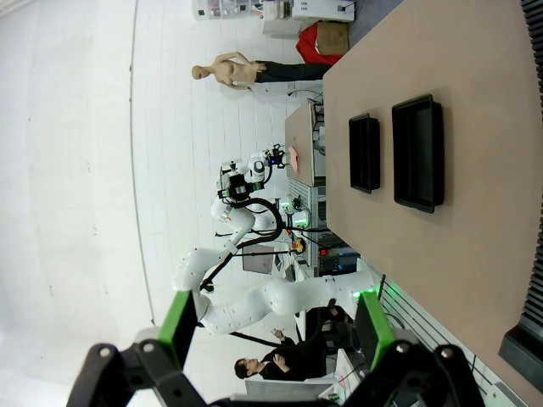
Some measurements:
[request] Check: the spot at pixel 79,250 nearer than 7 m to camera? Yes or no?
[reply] yes
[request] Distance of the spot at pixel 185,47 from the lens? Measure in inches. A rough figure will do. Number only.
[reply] 125
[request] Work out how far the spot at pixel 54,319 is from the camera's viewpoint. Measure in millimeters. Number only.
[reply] 3207
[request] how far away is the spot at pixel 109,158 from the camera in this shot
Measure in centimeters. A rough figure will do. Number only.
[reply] 316
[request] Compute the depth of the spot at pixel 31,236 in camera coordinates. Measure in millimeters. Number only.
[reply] 3021
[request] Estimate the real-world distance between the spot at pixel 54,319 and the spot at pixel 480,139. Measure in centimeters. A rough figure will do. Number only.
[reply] 462
